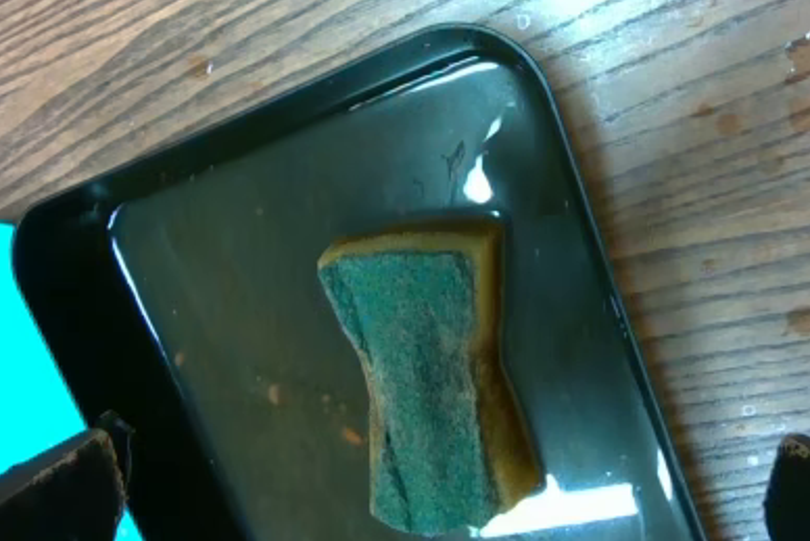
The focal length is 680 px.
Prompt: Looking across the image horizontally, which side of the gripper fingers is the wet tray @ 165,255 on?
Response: Left

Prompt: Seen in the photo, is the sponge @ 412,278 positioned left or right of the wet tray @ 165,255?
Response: Right

